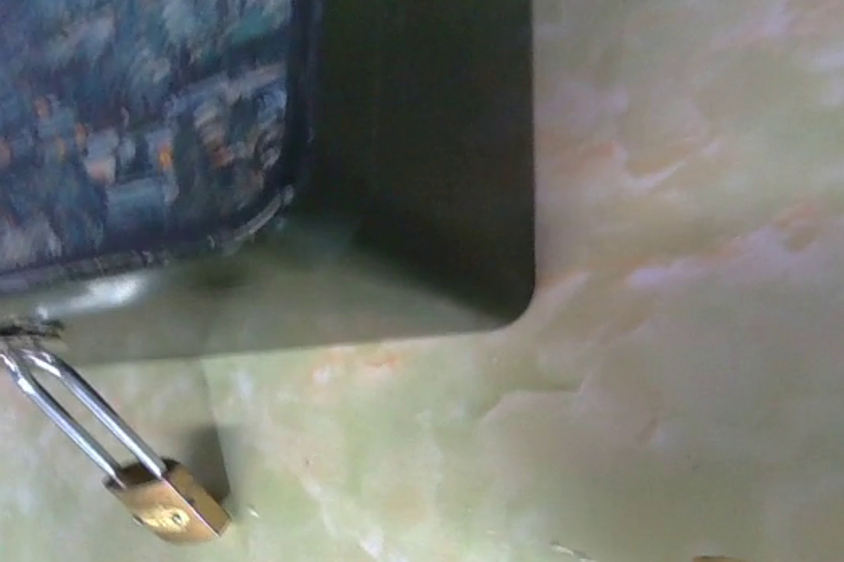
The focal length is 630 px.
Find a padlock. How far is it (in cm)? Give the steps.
Pixel: (166, 500)
Edges: (14, 348), (206, 540)
Apparent size = sqrt((206 - 14)^2 + (540 - 348)^2) = 272 px
Physical size ≈ 7.5 cm
Depth = focal length * physical size / apparent size = 630 * 7.5 / 272 = 17.4 cm
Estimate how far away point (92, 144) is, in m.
0.105
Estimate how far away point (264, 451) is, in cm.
19.3
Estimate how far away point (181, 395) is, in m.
0.214
